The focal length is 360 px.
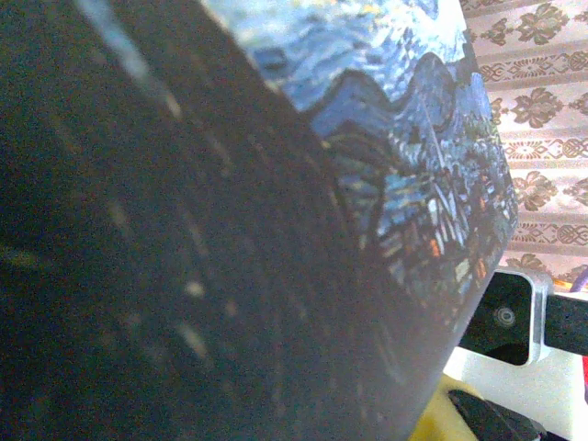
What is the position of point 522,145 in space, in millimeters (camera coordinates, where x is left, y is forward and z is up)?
(-388, 611, 130)

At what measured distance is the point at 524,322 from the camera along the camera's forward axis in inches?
6.09

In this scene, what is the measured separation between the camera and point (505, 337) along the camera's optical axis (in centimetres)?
16.1

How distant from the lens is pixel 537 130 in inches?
23.64

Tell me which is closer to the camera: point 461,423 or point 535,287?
point 461,423

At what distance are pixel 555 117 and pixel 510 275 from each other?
57.6 centimetres

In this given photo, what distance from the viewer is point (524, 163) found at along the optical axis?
23.98 inches

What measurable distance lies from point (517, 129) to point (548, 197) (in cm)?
12.7

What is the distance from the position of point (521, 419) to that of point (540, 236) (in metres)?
0.541

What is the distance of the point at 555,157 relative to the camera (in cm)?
58.6

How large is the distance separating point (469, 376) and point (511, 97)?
0.605 metres

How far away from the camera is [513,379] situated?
16.4cm

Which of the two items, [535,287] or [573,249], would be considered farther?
[573,249]

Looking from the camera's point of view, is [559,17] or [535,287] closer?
[535,287]

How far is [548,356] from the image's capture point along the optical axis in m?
0.156

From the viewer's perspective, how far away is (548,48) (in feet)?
1.954

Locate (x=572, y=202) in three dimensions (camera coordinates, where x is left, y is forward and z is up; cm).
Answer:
(-44.5, 57.1, 3.0)
